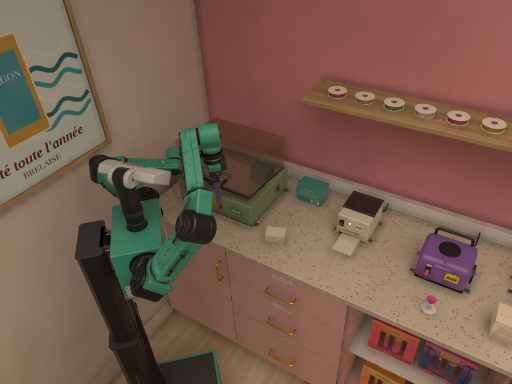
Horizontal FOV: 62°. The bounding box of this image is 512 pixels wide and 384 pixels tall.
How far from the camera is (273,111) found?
2.177 m

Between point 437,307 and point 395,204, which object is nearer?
point 437,307

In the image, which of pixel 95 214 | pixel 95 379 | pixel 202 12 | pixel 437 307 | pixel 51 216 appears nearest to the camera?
pixel 437 307

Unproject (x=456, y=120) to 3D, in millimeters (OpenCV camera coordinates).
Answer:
(728, -259, 1537)

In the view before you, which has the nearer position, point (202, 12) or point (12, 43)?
point (12, 43)

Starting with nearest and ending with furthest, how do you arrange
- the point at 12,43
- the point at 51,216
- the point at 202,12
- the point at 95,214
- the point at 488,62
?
the point at 12,43 < the point at 488,62 < the point at 51,216 < the point at 95,214 < the point at 202,12

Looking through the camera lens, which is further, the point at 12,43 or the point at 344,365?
the point at 344,365

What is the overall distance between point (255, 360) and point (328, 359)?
1.951 feet

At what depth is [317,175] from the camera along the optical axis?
220.7 centimetres

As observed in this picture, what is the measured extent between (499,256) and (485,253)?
0.054m

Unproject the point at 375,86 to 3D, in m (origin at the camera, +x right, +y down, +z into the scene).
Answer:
(0.509, -0.449, 1.804)

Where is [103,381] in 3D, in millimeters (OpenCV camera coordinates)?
(-841, 1046, 2337)

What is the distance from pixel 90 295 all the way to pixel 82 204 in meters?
0.501

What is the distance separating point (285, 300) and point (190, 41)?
134.0 cm

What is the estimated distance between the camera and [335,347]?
1914 mm

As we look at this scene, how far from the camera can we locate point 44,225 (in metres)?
1.714

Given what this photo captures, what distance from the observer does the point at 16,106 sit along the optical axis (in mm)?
1454

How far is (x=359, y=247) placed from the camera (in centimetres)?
188.7

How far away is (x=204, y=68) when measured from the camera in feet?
7.431

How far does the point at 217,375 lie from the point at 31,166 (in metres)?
1.332

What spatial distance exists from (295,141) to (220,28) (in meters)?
0.670

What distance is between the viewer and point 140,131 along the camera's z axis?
2.016 m

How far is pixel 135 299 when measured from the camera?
2.383 meters
